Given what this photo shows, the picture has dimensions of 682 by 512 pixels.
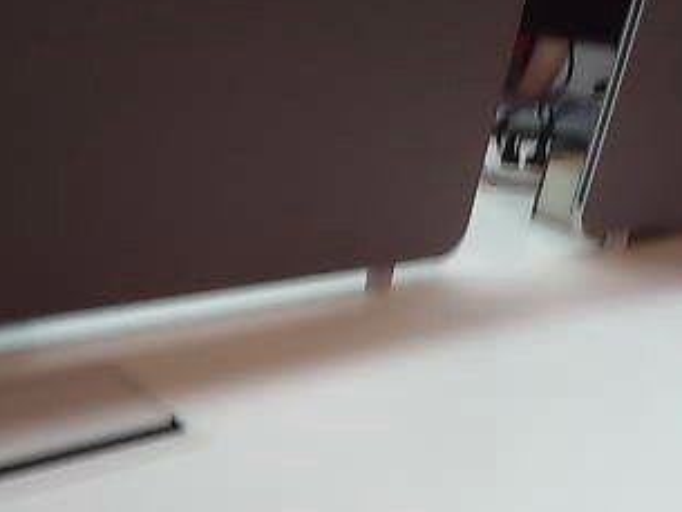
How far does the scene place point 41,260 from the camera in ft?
2.135

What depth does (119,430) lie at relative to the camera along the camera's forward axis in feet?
1.978

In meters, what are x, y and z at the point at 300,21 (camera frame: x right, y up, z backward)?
(-0.028, 0.160, -0.715)

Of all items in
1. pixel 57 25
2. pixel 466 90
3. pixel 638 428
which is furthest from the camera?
pixel 466 90

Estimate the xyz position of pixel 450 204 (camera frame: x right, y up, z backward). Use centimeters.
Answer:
(9.8, 4.6, -92.6)

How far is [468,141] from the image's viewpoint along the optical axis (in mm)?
904

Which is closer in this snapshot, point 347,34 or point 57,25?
point 57,25

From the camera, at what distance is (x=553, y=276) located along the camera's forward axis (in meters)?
1.061

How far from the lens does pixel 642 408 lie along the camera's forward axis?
771 millimetres

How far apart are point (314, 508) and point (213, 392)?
143 millimetres

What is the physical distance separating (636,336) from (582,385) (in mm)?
157

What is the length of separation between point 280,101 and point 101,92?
0.147 meters

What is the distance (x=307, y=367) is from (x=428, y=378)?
0.300ft

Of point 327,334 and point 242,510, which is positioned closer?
point 242,510

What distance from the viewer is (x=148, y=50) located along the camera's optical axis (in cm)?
64.1

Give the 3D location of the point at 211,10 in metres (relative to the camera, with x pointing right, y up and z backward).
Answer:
(-0.083, 0.156, -0.660)

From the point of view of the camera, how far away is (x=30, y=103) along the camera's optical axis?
601 millimetres

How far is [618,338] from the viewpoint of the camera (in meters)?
0.912

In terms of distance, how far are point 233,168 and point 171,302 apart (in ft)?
0.359

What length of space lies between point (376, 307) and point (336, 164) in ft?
0.483

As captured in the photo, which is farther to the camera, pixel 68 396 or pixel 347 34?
pixel 347 34

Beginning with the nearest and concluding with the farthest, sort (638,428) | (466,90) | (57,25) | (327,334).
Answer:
(57,25), (638,428), (327,334), (466,90)

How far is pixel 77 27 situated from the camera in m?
0.602
